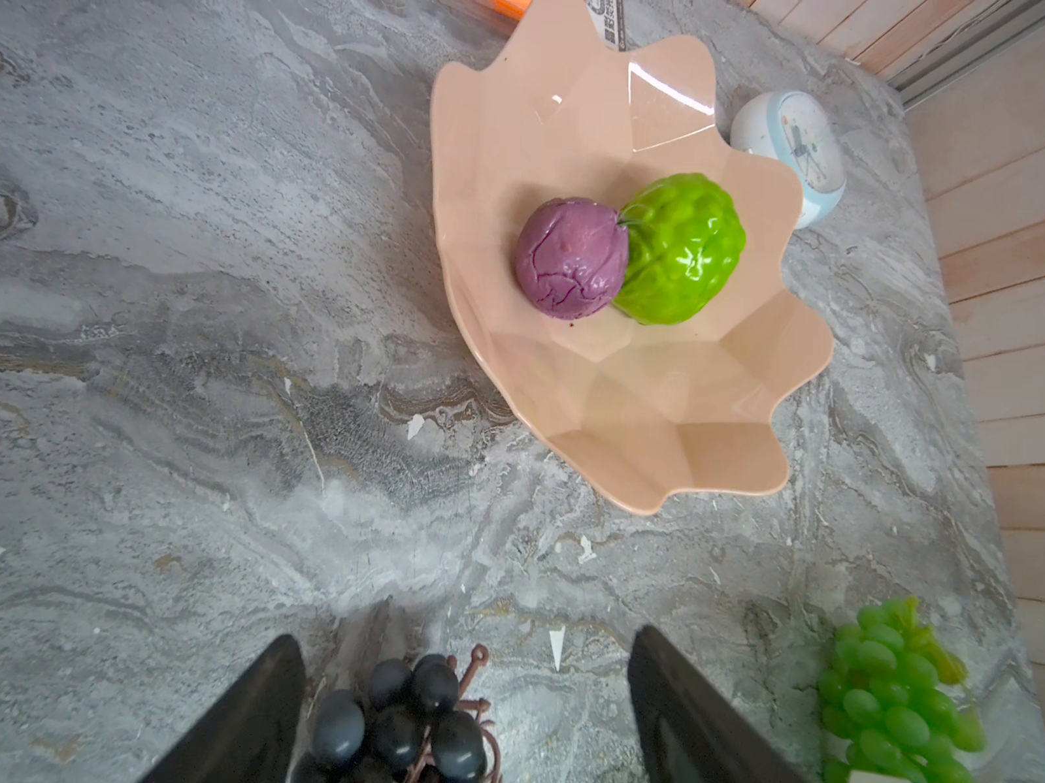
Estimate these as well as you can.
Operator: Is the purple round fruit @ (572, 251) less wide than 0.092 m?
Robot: yes
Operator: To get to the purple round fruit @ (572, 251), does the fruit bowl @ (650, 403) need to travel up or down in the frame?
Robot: up
